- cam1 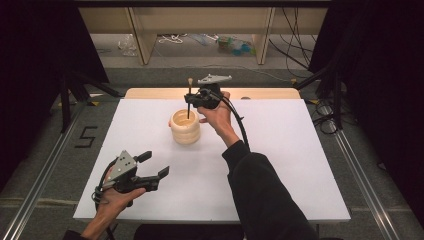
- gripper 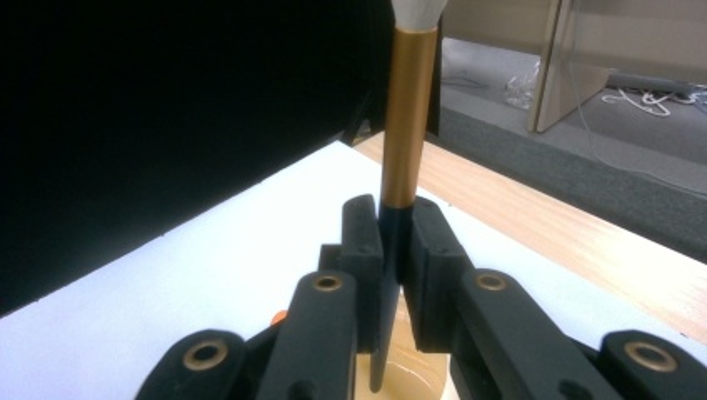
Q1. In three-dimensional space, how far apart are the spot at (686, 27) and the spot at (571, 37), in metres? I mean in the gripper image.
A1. 0.35 m.

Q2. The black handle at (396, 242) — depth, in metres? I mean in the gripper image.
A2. 0.09 m.

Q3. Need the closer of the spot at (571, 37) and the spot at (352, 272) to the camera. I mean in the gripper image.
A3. The spot at (352, 272).

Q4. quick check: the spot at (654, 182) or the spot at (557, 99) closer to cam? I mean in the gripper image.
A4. The spot at (654, 182).

